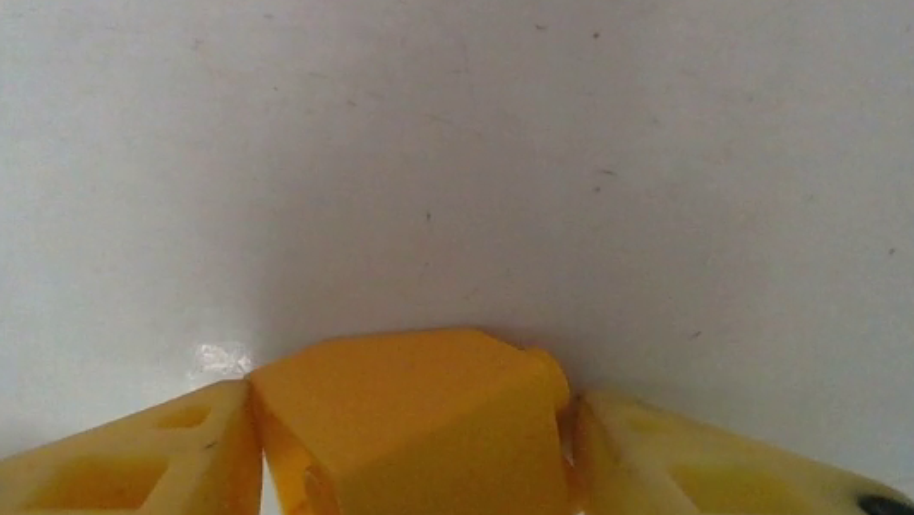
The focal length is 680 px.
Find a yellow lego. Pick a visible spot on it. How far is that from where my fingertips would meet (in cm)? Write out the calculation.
Where the fingertips would meet: pixel (421, 421), depth ≈ 9.4 cm
Yellow lego: pixel (412, 445), depth ≈ 7.4 cm
Forward = object depth - fingertip depth = 7.4 - 9.4 = -2.0 cm
Right of the fingertips ≈ -0.1 cm
Down from the fingertips ≈ -0.5 cm
Distance = √(forward² + right² + down²) = √((-2.0)² + (-0.1)² + (-0.5)²) = 2.1 cm
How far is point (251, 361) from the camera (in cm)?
10.2
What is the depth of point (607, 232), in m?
0.088
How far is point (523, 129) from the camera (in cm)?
8.6
